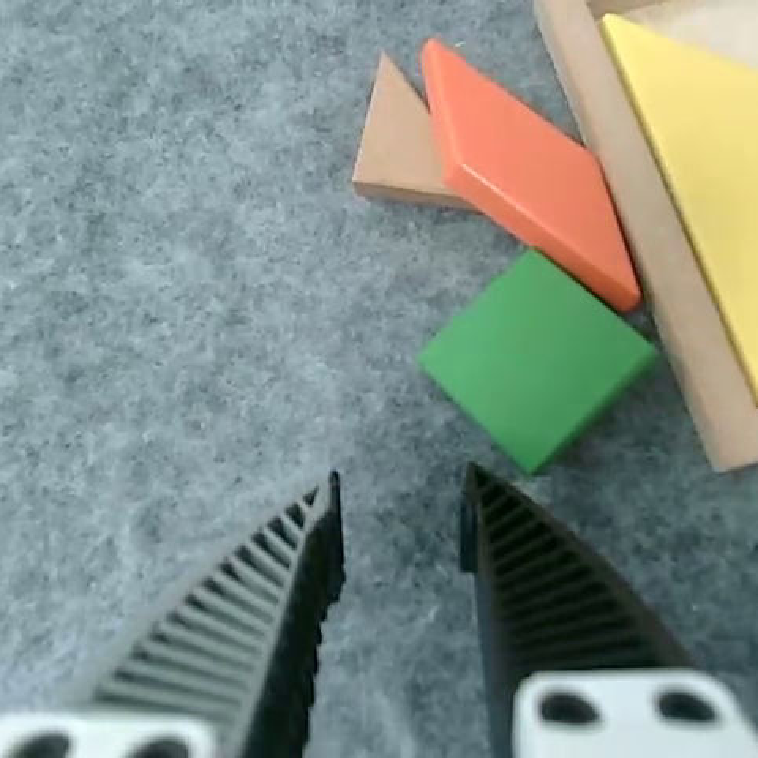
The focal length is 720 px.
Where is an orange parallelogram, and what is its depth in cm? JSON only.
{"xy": [525, 171], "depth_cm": 14.6}
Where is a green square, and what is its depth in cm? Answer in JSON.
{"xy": [539, 359], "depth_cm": 13.5}
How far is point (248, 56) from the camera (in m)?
0.177
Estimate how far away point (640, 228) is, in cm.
14.4
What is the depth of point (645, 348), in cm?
13.4
